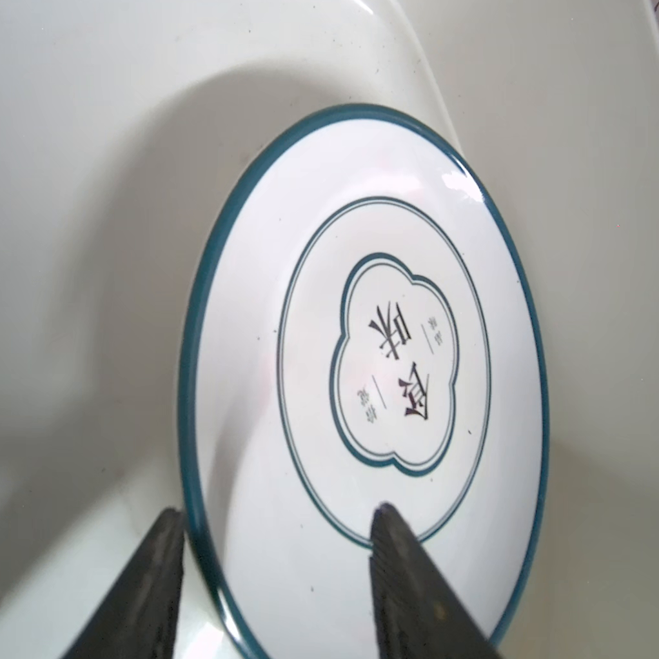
Q1. Should the TCP slide left or right to align with the plate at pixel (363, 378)?
A1. Right

Q2. The plate — how far ahead of the fingertips along the approach axis?
A2. About 5.8 cm

